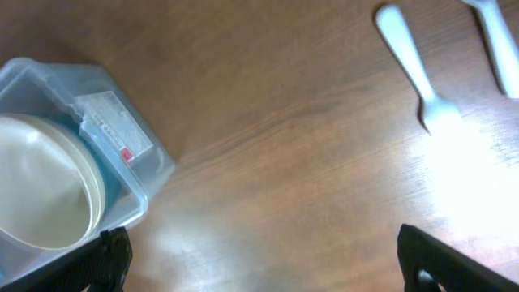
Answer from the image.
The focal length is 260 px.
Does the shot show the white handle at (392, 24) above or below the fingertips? Above
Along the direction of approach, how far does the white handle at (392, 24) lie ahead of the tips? ~0.215 meters
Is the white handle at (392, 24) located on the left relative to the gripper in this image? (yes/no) No
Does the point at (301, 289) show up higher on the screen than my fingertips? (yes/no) No
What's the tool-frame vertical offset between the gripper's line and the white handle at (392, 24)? Up 0.072 meters
